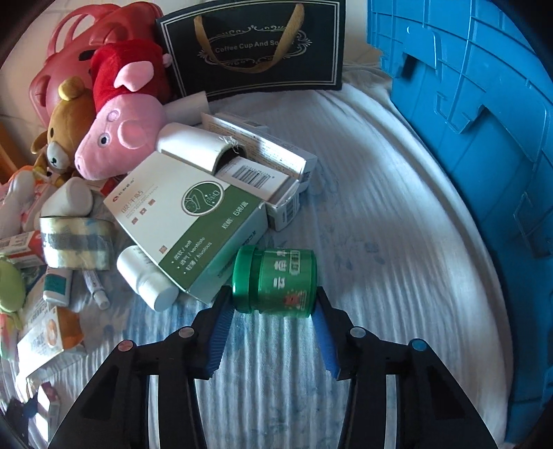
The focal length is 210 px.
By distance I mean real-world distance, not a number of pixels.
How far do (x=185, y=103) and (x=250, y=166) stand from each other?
16.4cm

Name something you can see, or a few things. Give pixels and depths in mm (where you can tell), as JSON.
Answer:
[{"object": "green jar", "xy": [277, 279], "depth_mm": 105}, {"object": "blue crate", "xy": [467, 120]}, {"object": "black paper bag", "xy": [255, 45]}]

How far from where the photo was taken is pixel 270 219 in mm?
152

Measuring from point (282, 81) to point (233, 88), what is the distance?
0.079 m

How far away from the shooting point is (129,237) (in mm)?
171

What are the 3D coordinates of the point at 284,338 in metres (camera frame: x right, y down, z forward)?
(0.008, 0.066, 0.125)

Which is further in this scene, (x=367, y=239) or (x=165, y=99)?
(x=165, y=99)

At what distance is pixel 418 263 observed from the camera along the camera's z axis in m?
0.139

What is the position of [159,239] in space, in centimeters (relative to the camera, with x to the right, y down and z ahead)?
(-7.4, 0.2, 12.7)

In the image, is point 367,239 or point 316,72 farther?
point 316,72

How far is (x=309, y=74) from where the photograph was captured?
0.265 m

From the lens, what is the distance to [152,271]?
0.423 feet

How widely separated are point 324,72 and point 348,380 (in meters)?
0.390

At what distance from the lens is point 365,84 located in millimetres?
290

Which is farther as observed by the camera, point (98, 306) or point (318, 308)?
point (98, 306)

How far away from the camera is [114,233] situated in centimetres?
16.4

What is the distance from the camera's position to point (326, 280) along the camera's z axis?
0.141 m

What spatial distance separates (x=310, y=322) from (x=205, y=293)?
0.070 meters
